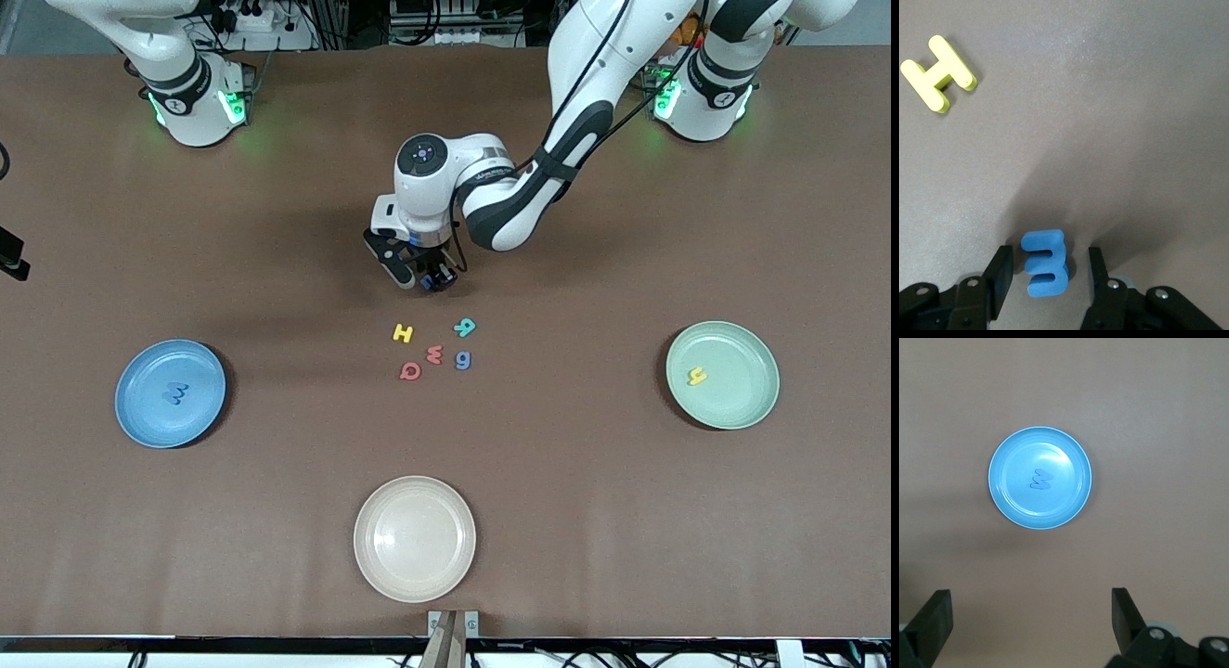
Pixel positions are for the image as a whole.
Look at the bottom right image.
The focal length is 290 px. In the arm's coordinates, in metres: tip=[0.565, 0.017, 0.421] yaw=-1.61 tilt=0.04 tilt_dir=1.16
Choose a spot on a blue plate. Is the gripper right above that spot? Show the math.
Blue plate: at (1007, 498)
Where the gripper would land: (1052, 497)
Offset right in the picture: about -0.090 m
Offset up in the picture: about -0.001 m
Picture right, in the arm's axes = (cos(yaw), sin(yaw)) = (cos(-1.61), sin(-1.61)) = (-0.039, -0.999)
Picture up, in the arm's axes = (-sin(yaw), cos(yaw)) = (0.999, -0.039)
Move = offset right * picture right + offset up * picture up = -0.090 * (-0.039, -0.999) + (-0.001) * (0.999, -0.039) = (0.003, 0.090) m
Target = tip + move = (0.565, 0.017) + (0.003, 0.090) = (0.568, 0.107) m
Length of the move = sqrt(0.003^2 + 0.090^2) = 0.090 m
Lined up (within 0.02 m)? 0.090 >= 0.02, so no
